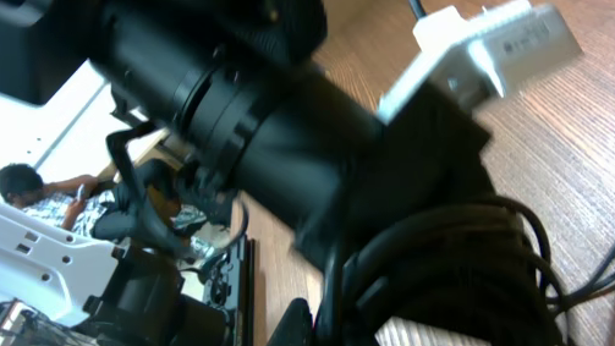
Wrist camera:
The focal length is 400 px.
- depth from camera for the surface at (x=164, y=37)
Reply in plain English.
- Somewhere near 5.3 inches.
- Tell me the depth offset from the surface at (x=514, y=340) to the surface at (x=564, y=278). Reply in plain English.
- 4.1 inches.
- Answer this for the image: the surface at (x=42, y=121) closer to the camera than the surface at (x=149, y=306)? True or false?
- False.
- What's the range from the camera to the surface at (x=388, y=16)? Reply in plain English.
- I'd estimate 25.6 inches.
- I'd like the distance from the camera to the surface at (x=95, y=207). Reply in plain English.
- Somewhere near 93.1 inches.
